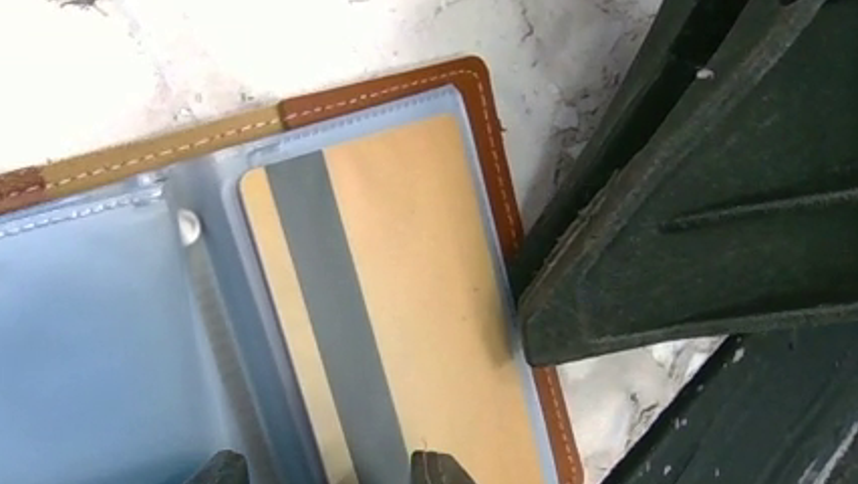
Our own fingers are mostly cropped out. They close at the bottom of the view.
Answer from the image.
**Question:** What is the remaining forward travel for the fingers to reach the gold credit card (meters)? A rough figure will do.
**Answer:** 0.04

